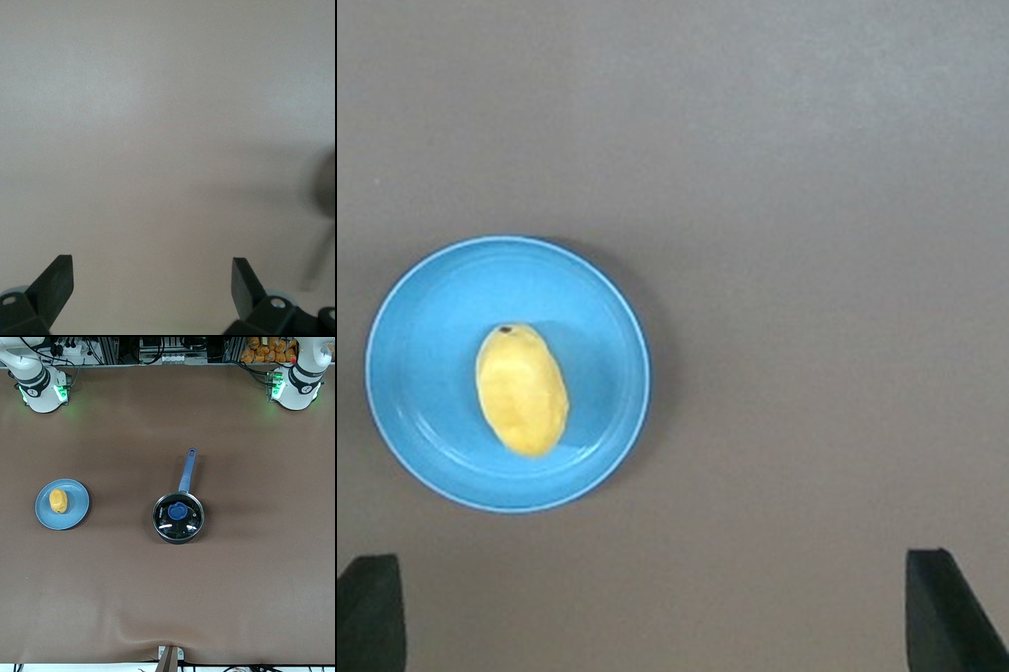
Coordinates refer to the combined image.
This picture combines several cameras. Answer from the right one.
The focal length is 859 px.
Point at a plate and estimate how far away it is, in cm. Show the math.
Pixel: (417, 385)
Opposite edges: (407, 274), (608, 474)
Apparent size = sqrt((608 - 407)^2 + (474 - 274)^2) = 284 px
Physical size ≈ 19.7 cm
Depth = focal length * physical size / apparent size = 859 * 19.7 / 284 = 59.6 cm
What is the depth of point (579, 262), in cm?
58.7
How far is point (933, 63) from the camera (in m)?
0.585
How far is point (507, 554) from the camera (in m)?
0.633
